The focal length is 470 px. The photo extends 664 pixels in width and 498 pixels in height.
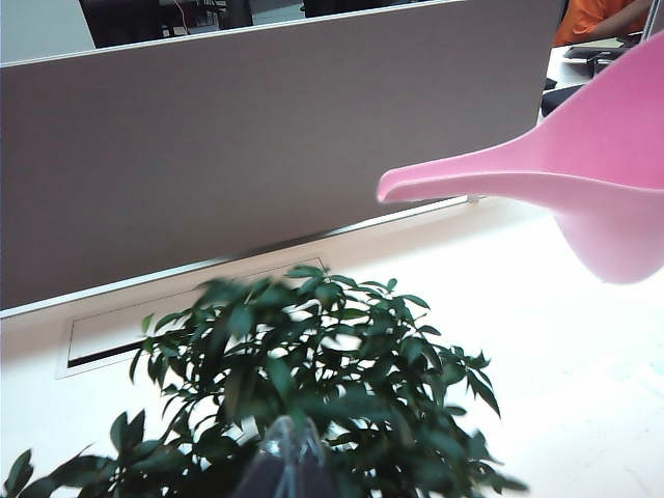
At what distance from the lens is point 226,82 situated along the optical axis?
2.090 ft

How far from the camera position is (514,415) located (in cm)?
53.4

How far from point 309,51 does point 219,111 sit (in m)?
0.150

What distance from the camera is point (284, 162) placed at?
0.728 meters

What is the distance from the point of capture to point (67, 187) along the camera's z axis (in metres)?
0.648

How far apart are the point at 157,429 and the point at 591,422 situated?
19.34 inches

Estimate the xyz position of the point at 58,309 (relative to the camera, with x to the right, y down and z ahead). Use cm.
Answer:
(-43.5, 9.2, 73.1)

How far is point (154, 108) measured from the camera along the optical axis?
626 mm

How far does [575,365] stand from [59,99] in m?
0.716

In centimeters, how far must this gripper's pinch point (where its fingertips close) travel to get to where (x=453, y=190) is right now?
23.0

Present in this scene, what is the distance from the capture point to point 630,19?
177.7cm

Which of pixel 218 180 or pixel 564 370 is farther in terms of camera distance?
pixel 218 180

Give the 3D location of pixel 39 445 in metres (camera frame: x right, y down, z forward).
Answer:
(-0.347, 0.225, 0.543)

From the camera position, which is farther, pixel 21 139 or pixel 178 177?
pixel 178 177

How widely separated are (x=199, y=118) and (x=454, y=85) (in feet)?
1.297

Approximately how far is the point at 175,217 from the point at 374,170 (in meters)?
0.326

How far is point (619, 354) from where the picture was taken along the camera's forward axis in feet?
1.934

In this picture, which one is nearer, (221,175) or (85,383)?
(85,383)

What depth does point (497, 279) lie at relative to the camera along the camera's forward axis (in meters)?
0.715

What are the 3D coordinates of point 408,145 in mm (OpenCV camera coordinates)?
(112, -174, 782)

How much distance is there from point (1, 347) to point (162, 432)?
1.031 feet

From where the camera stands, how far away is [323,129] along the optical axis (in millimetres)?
718

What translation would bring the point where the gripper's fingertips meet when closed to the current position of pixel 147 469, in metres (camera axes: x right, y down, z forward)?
(-0.083, 0.067, 0.132)

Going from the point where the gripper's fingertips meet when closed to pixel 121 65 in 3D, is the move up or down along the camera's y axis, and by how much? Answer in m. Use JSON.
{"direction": "up", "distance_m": 0.267}

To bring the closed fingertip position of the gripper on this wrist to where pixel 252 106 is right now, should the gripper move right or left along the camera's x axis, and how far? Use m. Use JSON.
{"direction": "left", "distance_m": 0.115}
